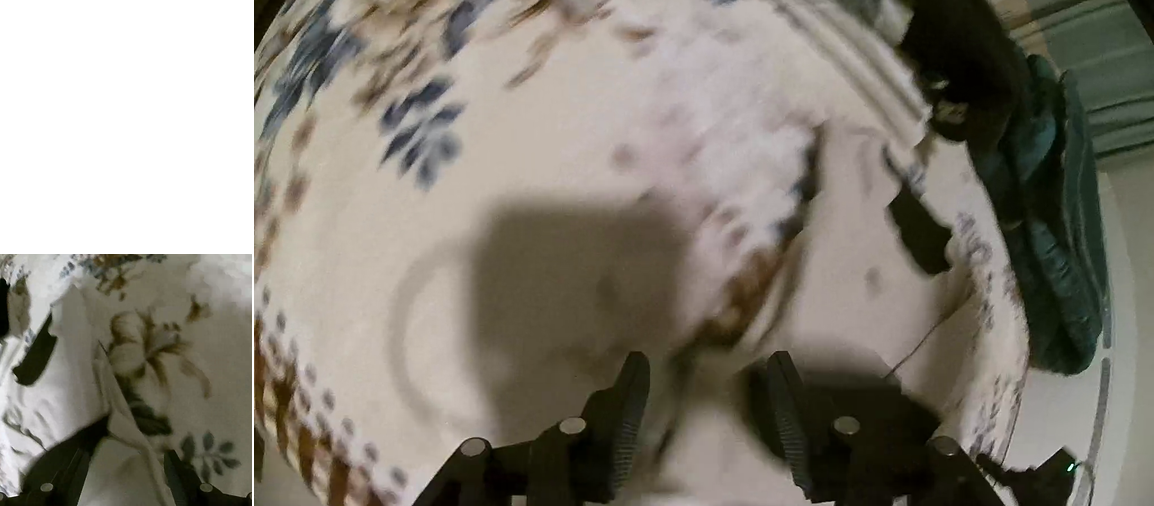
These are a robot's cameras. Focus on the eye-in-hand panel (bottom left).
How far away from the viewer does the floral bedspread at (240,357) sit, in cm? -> 15.5 cm.
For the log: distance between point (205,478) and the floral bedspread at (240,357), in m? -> 0.139 m.
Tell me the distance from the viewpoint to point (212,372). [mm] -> 172 mm.
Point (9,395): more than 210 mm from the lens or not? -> Yep.
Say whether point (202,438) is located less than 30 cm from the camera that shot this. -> Yep.
